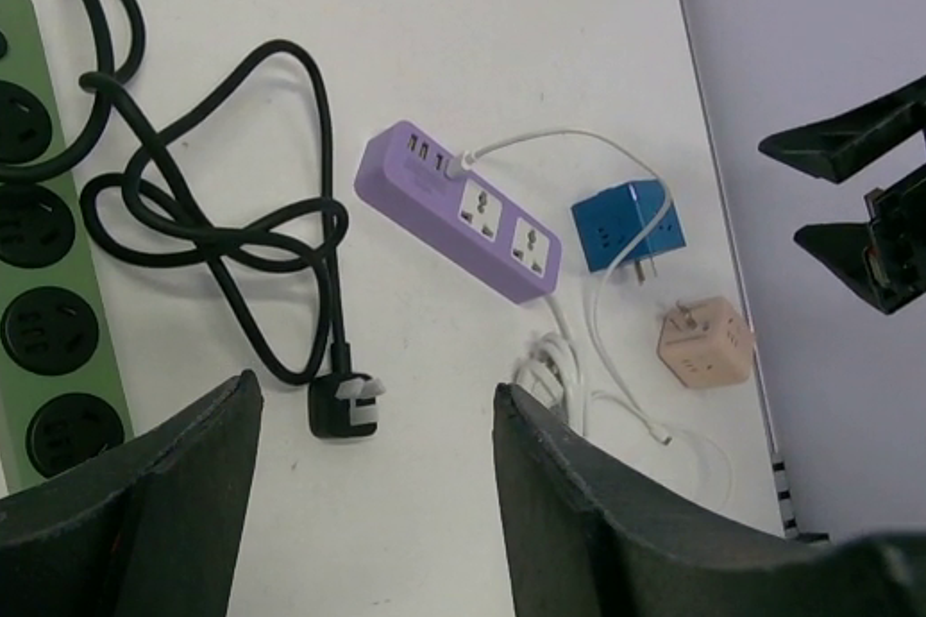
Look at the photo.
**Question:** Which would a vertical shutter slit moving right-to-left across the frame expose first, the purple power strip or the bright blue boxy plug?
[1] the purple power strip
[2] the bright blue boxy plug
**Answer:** [2]

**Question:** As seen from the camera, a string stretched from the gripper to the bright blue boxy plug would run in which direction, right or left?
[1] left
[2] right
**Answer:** [2]

